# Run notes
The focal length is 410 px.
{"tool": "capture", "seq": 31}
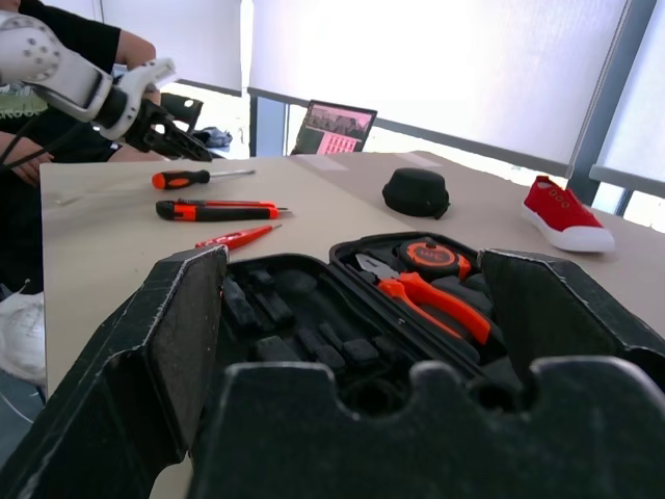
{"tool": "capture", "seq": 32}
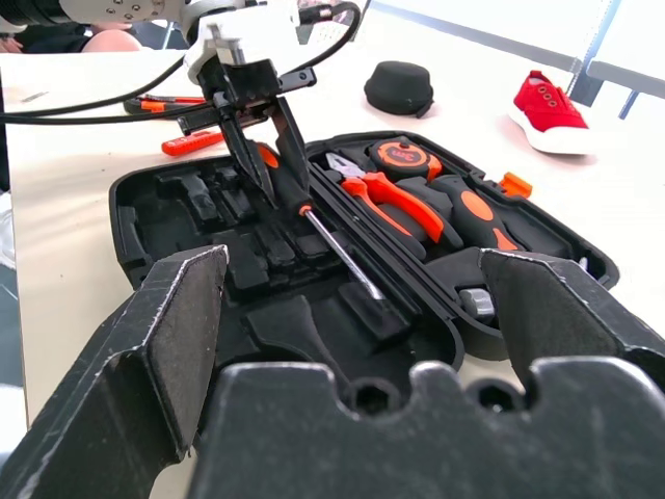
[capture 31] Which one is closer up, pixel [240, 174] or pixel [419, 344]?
Pixel [419, 344]
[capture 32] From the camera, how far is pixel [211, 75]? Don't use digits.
Twenty-six centimetres
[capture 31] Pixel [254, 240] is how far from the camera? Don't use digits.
Forty-four centimetres
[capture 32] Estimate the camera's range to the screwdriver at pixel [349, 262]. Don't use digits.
Twenty-five centimetres
